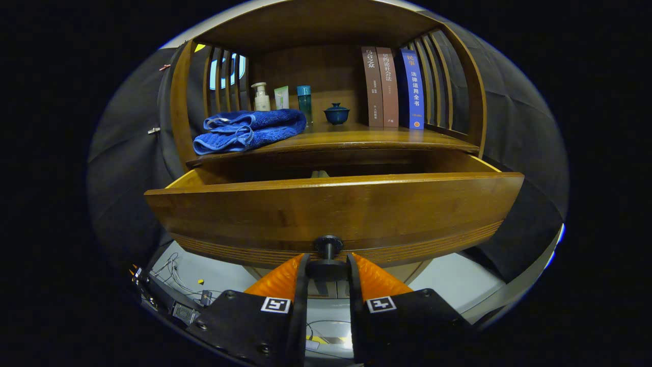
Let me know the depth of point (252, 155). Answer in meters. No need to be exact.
0.22 meters
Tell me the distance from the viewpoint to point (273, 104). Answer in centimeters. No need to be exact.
45 centimeters
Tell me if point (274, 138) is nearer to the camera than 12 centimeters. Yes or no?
no
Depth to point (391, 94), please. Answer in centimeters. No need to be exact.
30 centimeters
